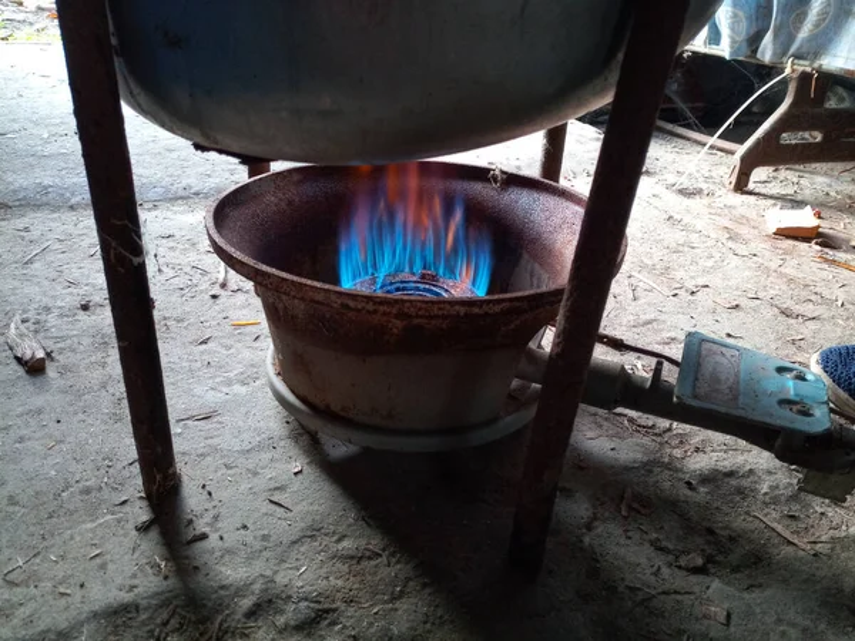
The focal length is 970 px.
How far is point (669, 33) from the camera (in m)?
0.627
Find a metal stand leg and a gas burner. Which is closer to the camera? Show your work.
Metal stand leg: pixel (553, 153), depth ≈ 112.7 cm
Gas burner: pixel (415, 285), depth ≈ 95.8 cm
Compare the depths: 95.8 < 112.7
Closer to the camera: gas burner
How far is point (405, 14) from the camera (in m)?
0.578
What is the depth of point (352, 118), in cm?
60.5
